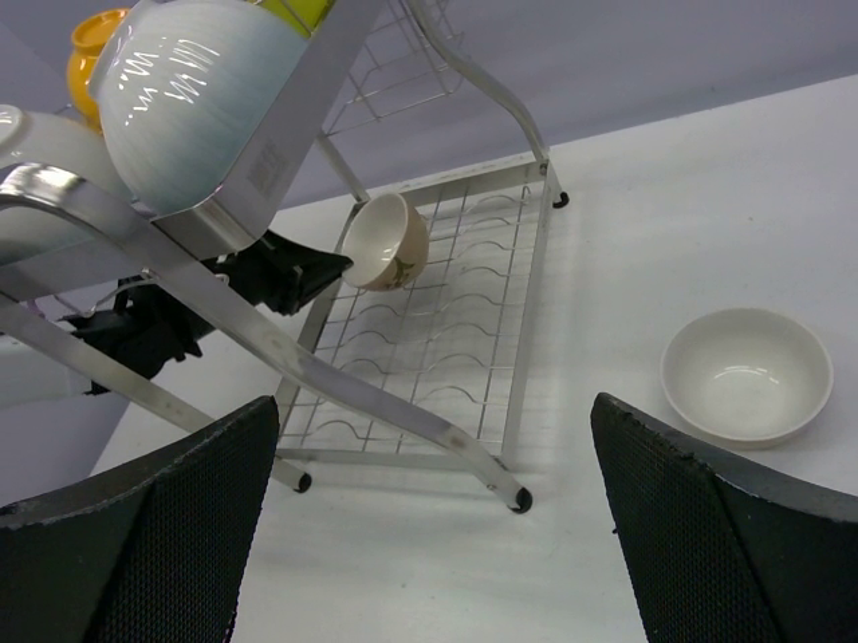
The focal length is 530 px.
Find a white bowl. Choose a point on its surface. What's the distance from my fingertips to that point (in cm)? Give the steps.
Where the fingertips would meet: pixel (434, 393), depth: about 14.9 cm
White bowl: pixel (746, 371), depth: about 44.5 cm
Ahead = object depth - fingertip depth = 44.5 - 14.9 = 29.6 cm
Right of the fingertips: about 26.2 cm
Down from the fingertips: about 1.8 cm
Total distance = sqrt(ahead^2 + right^2 + down^2) = sqrt(29.6^2 + 26.2^2 + 1.8^2) = 39.6 cm
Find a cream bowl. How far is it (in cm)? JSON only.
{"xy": [34, 137], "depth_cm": 31.6}
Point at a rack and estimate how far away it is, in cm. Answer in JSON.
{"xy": [162, 248], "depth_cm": 24.7}
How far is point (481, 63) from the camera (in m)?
0.683
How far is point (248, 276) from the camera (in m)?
0.532
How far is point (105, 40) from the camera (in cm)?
37.5
